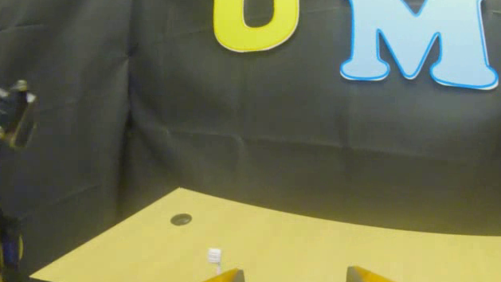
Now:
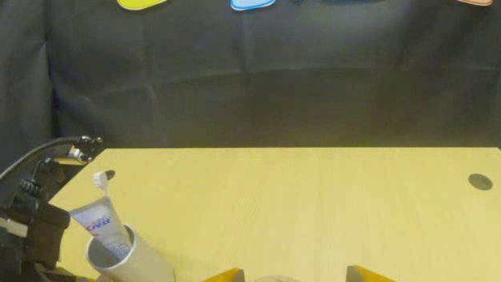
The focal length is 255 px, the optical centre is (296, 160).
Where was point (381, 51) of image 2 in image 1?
[479, 142]
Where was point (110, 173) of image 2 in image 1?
[185, 217]
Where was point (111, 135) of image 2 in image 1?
[187, 175]
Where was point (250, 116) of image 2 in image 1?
[341, 188]
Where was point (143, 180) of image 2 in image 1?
[223, 236]
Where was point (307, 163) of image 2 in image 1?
[394, 246]
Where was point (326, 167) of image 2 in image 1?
[411, 252]
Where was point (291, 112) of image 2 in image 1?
[383, 191]
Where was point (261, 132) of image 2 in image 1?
[348, 205]
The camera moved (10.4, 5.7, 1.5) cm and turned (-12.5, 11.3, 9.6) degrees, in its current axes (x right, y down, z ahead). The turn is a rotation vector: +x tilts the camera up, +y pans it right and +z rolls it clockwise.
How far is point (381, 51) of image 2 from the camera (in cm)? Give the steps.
Same point in image 1: (479, 142)
Lens distortion: too large to triangulate
Depth: about 47.9 cm
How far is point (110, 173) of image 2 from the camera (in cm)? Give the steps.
Same point in image 1: (185, 217)
Lens distortion: too large to triangulate
Depth: about 52.0 cm
